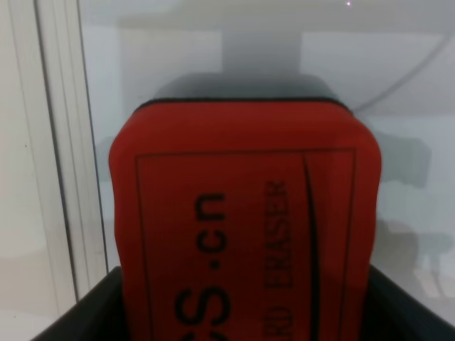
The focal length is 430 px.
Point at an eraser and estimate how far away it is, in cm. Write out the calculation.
Pixel: (245, 221)
Endpoints: (115, 220), (375, 220)
Size in the image = 375 - 115 = 260 px
Actual size ~ 5.4 cm
Distance from the camera = focal length * actual size / size in the image = 430 * 5.4 / 260 = 8.9 cm
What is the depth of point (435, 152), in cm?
11.7
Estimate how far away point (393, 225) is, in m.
0.125
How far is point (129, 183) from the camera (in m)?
0.085
